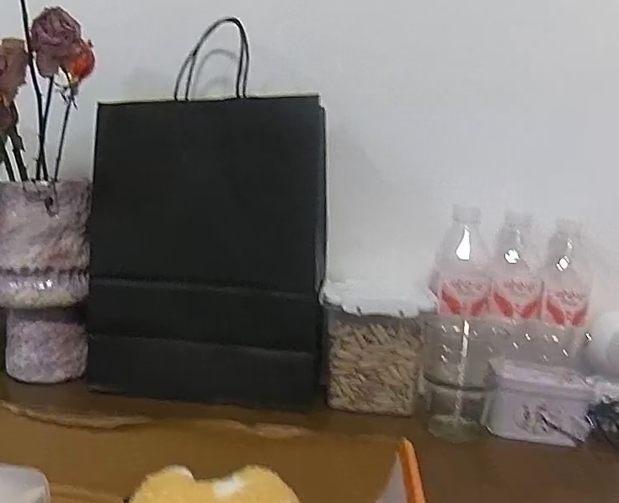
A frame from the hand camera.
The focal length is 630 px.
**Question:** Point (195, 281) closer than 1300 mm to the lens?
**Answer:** Yes

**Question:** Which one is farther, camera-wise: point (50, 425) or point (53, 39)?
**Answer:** Point (53, 39)

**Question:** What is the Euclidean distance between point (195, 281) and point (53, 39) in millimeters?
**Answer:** Around 298 mm

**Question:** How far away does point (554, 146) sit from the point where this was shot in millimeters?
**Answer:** Around 710 mm

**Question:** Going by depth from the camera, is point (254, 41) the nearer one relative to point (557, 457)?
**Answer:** No

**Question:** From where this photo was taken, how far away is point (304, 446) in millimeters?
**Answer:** Around 397 mm

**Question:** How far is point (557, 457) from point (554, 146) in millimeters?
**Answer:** Around 360 mm

